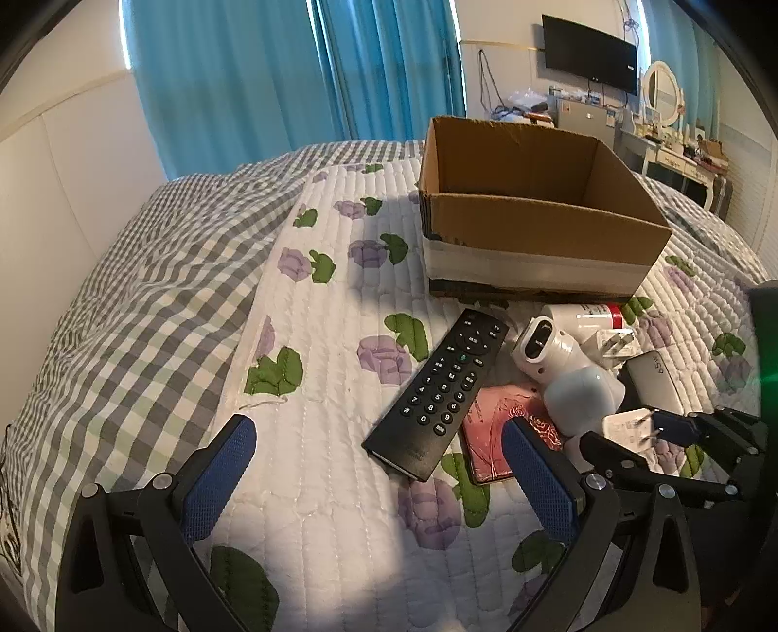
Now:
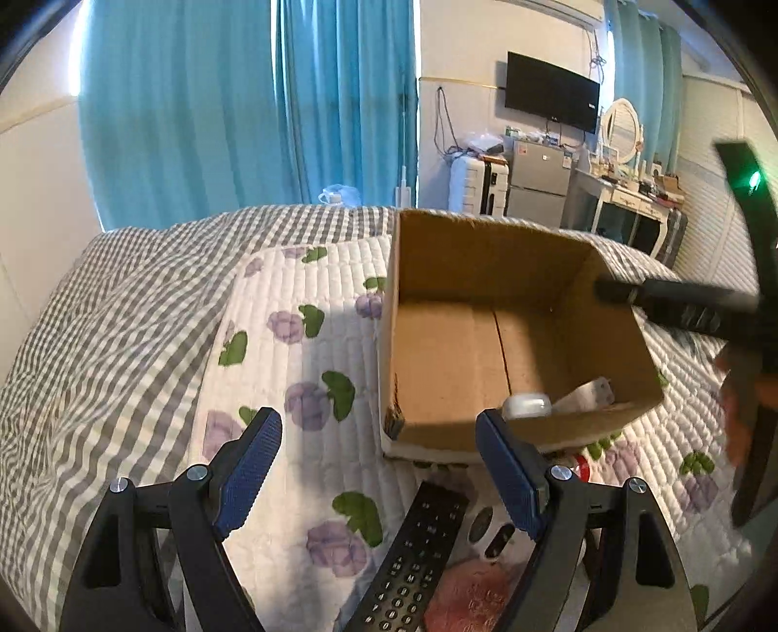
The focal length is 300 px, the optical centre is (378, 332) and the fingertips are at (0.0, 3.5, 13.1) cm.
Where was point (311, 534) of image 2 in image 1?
[362, 343]
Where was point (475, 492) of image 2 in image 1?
[514, 327]
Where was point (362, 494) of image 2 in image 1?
[412, 317]
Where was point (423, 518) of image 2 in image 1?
[464, 332]
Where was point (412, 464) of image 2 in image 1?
[457, 301]
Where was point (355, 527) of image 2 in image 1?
[403, 342]
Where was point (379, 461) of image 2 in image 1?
[427, 297]
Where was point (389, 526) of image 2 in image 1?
[434, 341]
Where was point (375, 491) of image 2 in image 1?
[423, 316]
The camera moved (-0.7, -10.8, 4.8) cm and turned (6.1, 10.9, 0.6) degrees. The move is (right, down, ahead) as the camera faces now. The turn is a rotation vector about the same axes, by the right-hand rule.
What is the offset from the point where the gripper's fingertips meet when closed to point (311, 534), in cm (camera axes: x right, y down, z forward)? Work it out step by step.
In image 1: (362, 343)
Lens distortion: too large to triangulate
Estimated depth ≈ 16.8 cm
Right of the camera ≈ -4.6 cm
Down from the camera ≈ 13.9 cm
Offset = (right, down, depth) − fingertips = (-4.6, 13.9, 16.8) − (0.0, 3.5, 13.1) = (-4.6, 10.4, 3.7) cm
Between the fingers? no
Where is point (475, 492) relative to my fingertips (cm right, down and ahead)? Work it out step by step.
In image 1: (514, 327)
Lens distortion: too large to triangulate
Estimated depth ≈ 20.7 cm
Right of the camera ≈ 7.8 cm
Down from the camera ≈ 12.9 cm
Offset = (right, down, depth) − fingertips = (7.8, 12.9, 20.7) − (0.0, 3.5, 13.1) = (7.8, 9.4, 7.6) cm
Between the fingers? no
